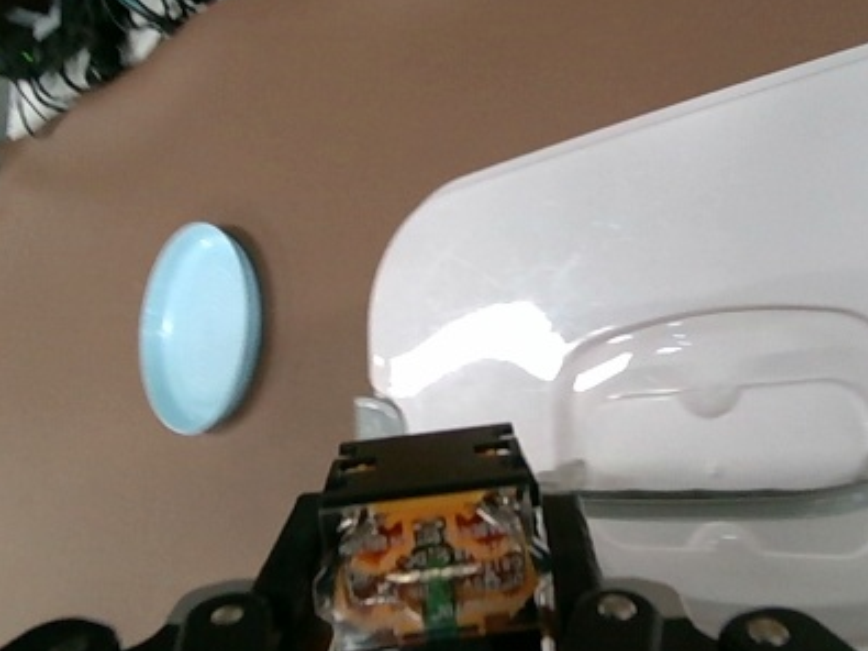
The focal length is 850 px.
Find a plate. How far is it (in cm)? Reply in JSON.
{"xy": [198, 328], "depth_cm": 74.7}
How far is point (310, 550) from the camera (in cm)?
13.7
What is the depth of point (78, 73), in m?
1.04
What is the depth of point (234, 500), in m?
0.70
